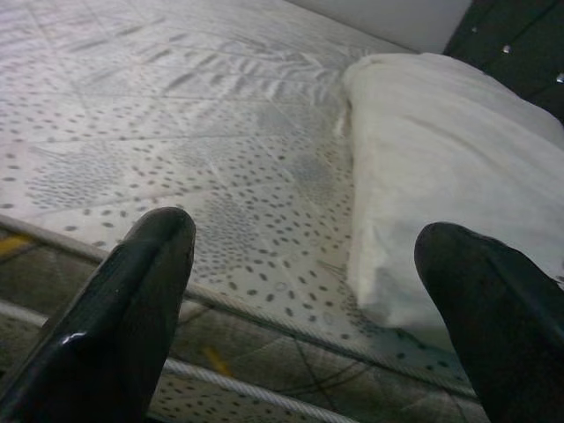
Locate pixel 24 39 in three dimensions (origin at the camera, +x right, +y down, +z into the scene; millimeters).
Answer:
(-375, -245, 507)

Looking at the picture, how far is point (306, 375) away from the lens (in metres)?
0.30

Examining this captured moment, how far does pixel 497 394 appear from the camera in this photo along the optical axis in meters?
0.07

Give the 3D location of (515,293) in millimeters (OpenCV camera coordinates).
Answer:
(42, 15, 67)

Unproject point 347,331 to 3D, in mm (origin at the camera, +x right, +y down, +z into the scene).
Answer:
(53, 107, 320)

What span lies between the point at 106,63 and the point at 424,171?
48.1 cm

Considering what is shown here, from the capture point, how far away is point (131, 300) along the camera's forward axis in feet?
0.20

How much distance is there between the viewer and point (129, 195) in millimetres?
348

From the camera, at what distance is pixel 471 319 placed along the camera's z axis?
0.08 metres

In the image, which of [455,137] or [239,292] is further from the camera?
[455,137]

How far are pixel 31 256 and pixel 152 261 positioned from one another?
10.96 inches

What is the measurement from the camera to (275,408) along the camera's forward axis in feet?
1.06

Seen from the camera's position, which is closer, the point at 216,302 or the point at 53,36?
the point at 216,302

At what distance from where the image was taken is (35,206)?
11.94 inches

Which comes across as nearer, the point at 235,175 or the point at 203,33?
the point at 235,175

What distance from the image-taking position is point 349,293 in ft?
1.16

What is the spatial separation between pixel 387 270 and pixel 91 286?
233 mm

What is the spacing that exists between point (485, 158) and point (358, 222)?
129 mm

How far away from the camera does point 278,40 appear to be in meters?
0.93

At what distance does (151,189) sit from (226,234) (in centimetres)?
9.1

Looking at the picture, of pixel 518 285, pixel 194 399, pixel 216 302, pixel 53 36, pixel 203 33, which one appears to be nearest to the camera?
pixel 518 285

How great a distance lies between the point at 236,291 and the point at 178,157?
0.19 metres

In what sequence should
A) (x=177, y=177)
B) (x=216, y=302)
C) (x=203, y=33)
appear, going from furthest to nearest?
(x=203, y=33)
(x=177, y=177)
(x=216, y=302)
